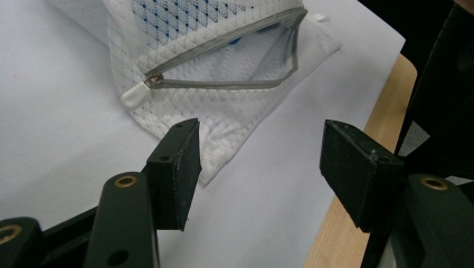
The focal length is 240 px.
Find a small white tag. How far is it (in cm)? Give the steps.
Position in the image: (132, 97)
Endpoints: (124, 104), (148, 88)
Size in the image = √((148 − 124)² + (104 − 88)²) = 29 px
Physical size ≈ 1.8 cm
Depth = focal length × physical size ÷ size in the image = 240 × 1.8 ÷ 29 = 14.9 cm
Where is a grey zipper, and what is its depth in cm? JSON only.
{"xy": [155, 80], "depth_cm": 16.1}
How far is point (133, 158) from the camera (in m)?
0.15
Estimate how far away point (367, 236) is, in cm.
19.9
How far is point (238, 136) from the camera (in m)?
0.19
